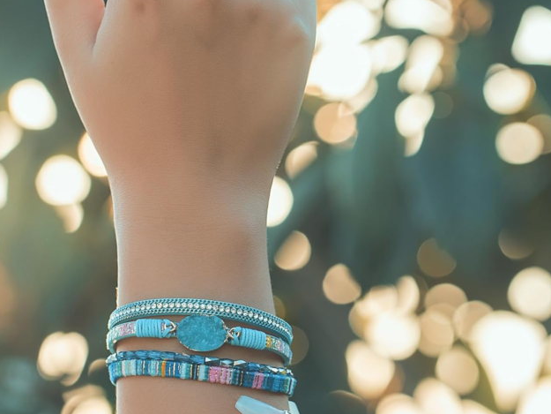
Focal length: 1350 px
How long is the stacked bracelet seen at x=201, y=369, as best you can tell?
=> Approx. 6.8cm
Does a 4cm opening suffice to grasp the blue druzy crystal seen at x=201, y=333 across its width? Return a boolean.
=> True
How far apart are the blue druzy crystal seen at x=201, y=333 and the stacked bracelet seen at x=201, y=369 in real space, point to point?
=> Approx. 1.3cm
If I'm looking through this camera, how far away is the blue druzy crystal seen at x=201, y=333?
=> Approx. 48.3cm
